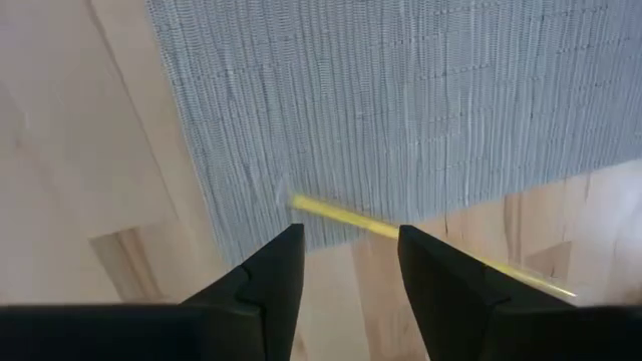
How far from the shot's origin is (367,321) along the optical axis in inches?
9.14

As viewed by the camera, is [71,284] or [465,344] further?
[71,284]

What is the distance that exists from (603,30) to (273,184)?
25.2 centimetres

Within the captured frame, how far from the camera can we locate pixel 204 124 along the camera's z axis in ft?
0.632

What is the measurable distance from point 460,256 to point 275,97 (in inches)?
5.89

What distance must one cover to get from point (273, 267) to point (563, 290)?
28.2cm

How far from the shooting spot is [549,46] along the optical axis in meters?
0.220

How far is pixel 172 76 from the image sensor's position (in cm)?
18.5

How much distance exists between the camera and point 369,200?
0.218 meters

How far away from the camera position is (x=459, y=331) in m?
0.071

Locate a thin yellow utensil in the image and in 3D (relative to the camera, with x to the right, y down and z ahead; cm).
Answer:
(341, 218), at (1.4, 2.4, 21.5)

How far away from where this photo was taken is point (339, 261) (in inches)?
8.71

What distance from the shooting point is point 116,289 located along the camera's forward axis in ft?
0.657

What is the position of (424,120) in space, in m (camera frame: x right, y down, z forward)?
(0.069, -0.040, 0.215)

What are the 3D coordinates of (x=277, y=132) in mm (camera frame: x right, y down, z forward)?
(-27, -30, 200)

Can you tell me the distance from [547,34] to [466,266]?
223 mm

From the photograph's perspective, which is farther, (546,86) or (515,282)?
(546,86)
